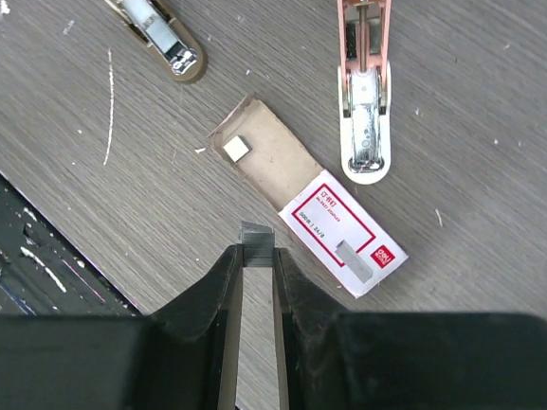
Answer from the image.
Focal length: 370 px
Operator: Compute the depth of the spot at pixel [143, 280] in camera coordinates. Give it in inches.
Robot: Somewhere near 10.0 in.
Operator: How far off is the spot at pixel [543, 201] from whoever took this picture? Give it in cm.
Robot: 20.3 cm.
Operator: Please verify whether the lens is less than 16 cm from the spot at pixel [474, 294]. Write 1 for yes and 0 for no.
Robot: 0
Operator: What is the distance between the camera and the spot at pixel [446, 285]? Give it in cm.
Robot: 21.4 cm or so.
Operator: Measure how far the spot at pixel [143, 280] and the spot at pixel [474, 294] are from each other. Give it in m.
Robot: Best guess: 0.208 m.
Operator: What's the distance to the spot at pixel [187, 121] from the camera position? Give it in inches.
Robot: That's 9.6 in.
